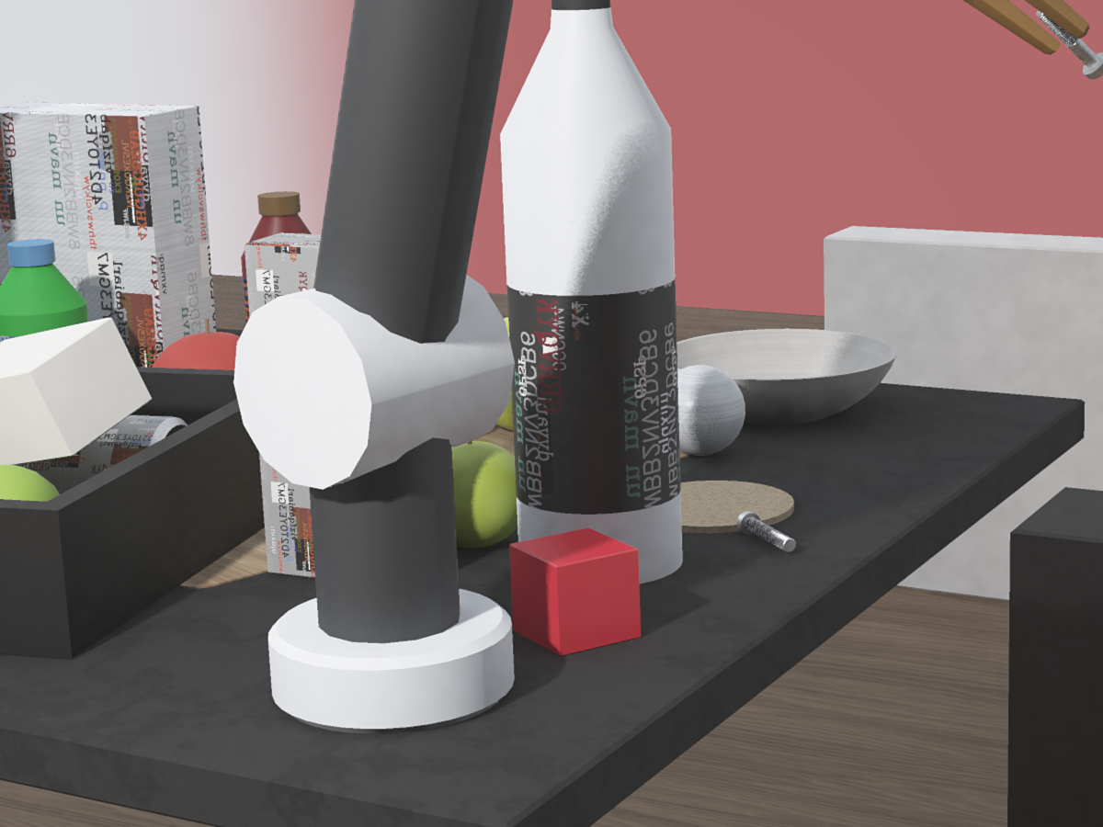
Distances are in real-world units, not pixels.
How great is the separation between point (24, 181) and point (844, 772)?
1.82 meters

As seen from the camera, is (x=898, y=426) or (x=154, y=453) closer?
(x=154, y=453)

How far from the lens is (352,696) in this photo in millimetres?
990

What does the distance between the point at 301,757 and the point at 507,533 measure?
11.78 inches

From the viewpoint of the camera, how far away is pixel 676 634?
1.11 metres

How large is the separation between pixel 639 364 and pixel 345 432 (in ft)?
0.79

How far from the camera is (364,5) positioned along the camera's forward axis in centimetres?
92.7

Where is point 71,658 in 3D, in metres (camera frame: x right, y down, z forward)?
(-0.234, 0.119, 1.105)

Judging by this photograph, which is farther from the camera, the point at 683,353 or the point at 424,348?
the point at 683,353

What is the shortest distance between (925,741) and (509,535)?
2062mm

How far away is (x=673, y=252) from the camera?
3.864ft

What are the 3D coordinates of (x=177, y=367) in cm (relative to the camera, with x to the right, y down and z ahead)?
(-23.9, -3.0, 145.1)

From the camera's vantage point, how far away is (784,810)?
2990mm

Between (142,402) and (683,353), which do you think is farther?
(683,353)

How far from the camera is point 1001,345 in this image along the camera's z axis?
3.68 metres

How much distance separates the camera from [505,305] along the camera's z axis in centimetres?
647.0

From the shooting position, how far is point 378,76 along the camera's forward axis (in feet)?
3.04
